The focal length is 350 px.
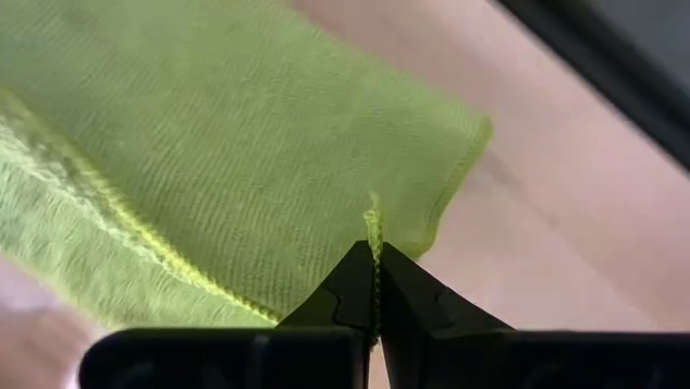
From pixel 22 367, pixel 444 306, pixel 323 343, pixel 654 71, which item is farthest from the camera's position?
pixel 22 367

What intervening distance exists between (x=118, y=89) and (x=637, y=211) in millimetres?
233

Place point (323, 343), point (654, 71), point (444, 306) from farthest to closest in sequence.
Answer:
point (654, 71) > point (444, 306) > point (323, 343)

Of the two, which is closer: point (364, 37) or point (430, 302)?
point (430, 302)

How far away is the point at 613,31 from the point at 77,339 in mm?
287

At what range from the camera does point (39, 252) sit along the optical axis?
167 millimetres

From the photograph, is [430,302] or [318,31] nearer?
[430,302]

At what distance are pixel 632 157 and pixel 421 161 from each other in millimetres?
91

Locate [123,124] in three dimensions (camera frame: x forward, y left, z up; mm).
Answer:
(153, 96, 30)

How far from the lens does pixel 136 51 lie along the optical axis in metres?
0.15

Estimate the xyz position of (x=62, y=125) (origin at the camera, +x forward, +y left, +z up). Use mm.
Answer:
(154, 124, 30)

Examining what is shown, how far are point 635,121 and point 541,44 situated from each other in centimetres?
5.2

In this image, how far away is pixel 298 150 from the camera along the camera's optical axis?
150 mm

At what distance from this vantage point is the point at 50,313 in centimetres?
17.7

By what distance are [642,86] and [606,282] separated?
8.6 centimetres

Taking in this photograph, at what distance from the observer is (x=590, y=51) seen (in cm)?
14.6

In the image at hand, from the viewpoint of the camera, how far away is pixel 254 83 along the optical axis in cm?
15.1

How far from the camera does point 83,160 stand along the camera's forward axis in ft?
0.50

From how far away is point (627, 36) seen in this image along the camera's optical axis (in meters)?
0.14

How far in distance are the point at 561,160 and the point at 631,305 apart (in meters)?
0.07

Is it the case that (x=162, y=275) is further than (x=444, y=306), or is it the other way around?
(x=162, y=275)

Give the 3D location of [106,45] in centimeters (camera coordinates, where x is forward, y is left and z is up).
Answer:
(15.3, 10.4, 6.5)

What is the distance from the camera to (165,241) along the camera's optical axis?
0.15 m
